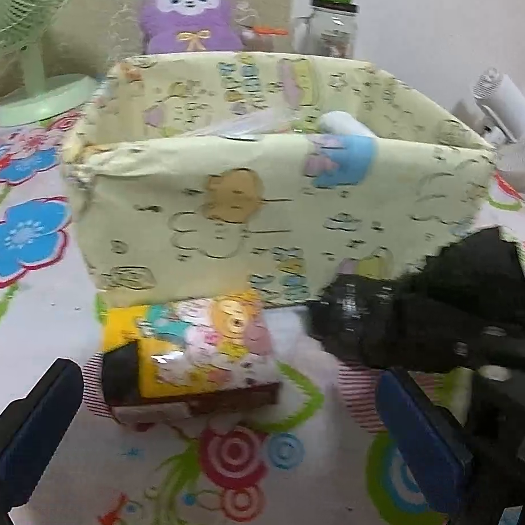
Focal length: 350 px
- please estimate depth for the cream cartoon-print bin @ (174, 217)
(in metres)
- 0.126 metres
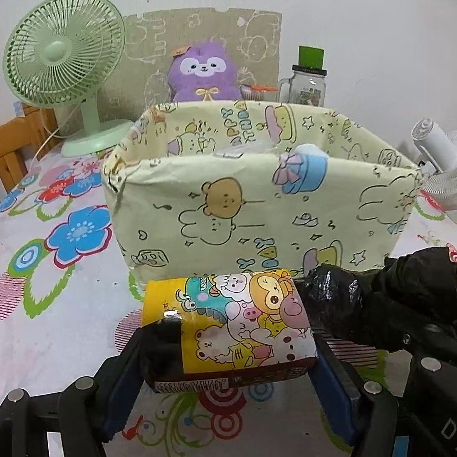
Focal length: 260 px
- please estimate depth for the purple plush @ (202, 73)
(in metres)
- 0.390 metres
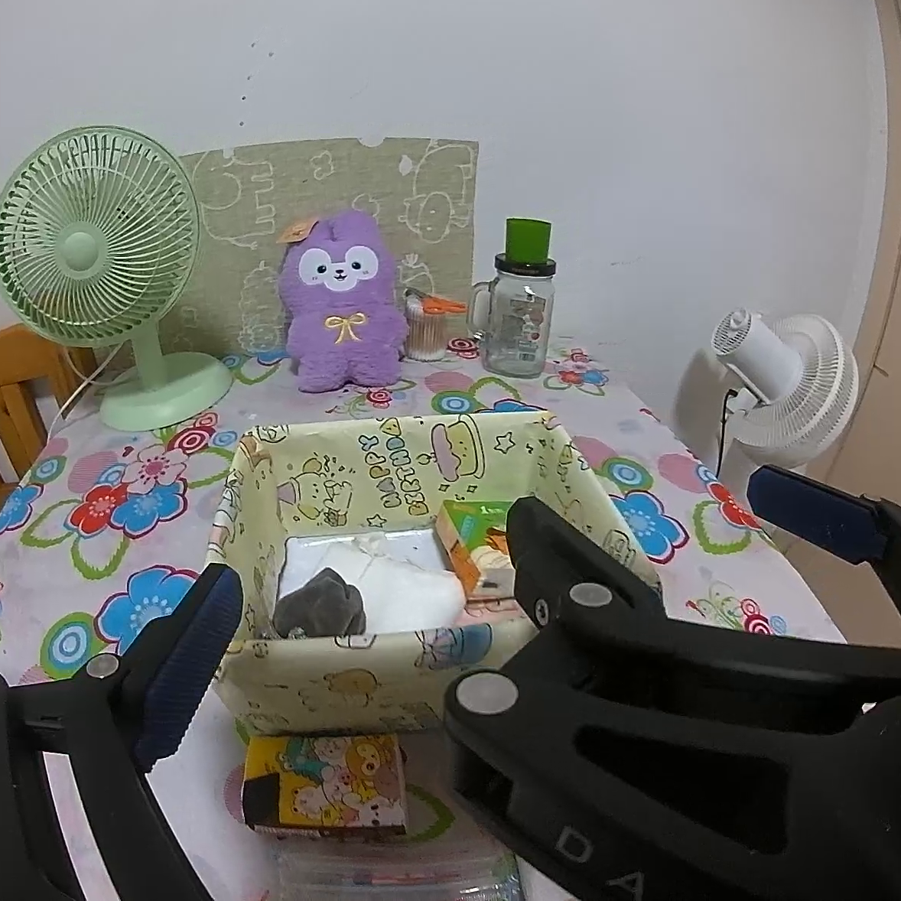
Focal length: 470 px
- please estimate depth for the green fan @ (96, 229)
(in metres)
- 0.305 metres
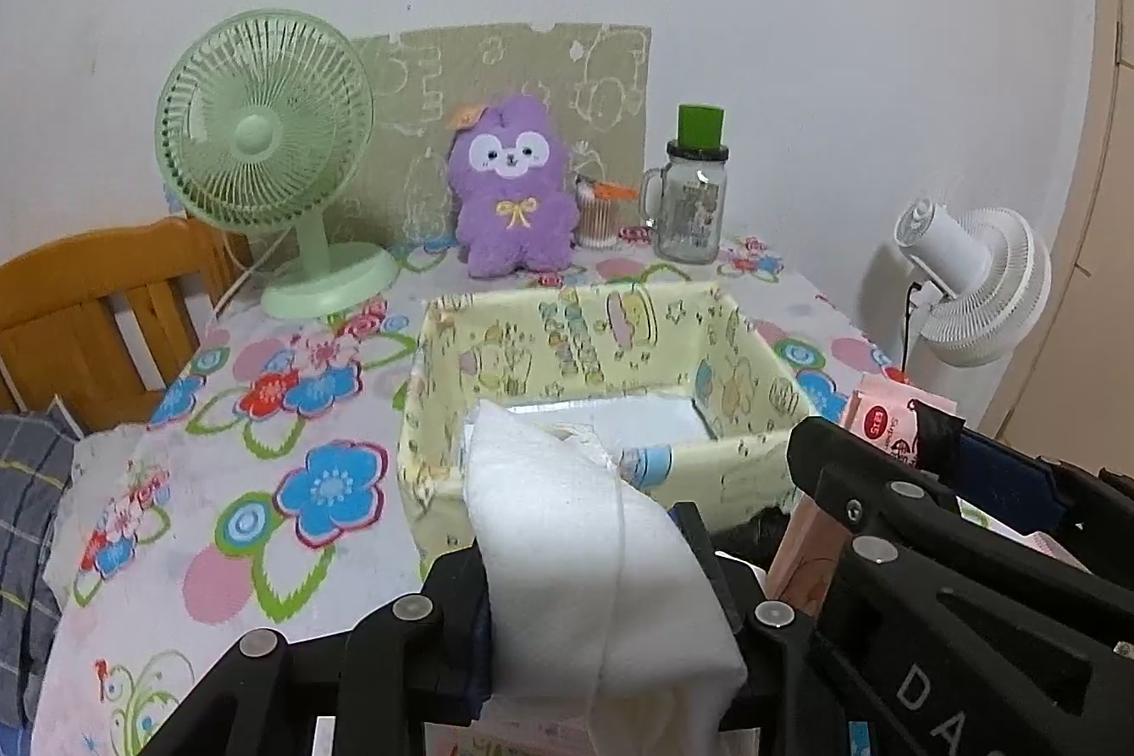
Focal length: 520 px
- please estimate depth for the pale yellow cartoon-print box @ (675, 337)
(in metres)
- 0.358 metres
